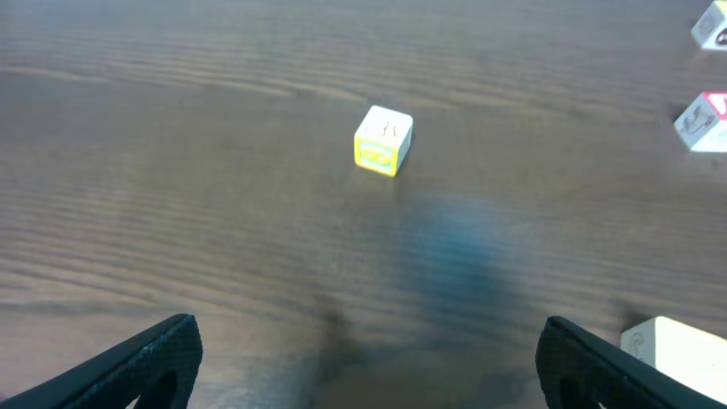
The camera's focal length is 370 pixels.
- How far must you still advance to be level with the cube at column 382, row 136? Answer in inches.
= 6.3
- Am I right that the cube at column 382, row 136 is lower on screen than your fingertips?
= no
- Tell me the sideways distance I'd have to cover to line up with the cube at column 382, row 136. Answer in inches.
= right by 0.4
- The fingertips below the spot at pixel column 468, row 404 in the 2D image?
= no
